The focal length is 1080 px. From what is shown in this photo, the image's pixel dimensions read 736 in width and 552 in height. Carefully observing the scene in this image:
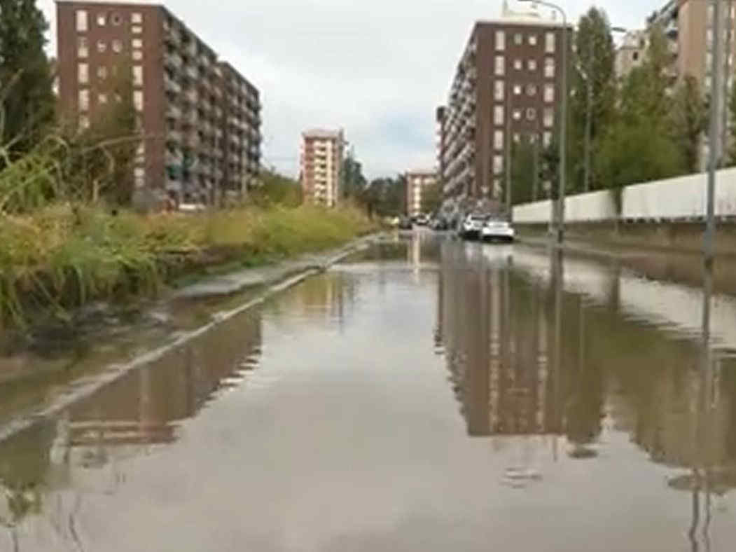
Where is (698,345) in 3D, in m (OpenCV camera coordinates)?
(3.80, 0.80, 12.52)

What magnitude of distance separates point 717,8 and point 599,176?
26.7 meters

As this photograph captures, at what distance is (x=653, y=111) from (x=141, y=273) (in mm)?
51962

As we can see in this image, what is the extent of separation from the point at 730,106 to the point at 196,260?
143 ft

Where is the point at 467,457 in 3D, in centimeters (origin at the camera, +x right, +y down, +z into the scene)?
(62, 113, 679)

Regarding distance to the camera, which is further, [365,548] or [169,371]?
[169,371]

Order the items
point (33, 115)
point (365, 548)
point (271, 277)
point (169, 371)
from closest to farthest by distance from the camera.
point (365, 548)
point (169, 371)
point (33, 115)
point (271, 277)

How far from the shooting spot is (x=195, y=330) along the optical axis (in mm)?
13801

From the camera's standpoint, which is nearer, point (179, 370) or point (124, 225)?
point (179, 370)

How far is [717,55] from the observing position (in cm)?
3142

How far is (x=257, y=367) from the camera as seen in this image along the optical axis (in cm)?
1069

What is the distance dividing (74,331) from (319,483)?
24.6 feet

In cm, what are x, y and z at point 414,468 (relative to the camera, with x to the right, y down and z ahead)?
(28, 115, 649)

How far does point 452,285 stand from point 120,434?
16.3 metres

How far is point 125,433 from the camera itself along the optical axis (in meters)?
7.49

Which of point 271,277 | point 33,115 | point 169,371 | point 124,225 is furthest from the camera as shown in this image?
point 271,277

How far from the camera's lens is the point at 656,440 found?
24.1 feet

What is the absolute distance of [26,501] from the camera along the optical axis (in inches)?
226

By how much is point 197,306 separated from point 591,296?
25.1 feet

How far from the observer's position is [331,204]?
5991cm

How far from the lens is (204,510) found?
5.54m

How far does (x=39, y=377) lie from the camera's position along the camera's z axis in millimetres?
9710

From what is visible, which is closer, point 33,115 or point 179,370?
point 179,370
